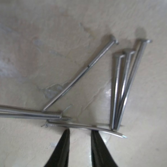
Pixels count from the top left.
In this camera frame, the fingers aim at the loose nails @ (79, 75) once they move up.
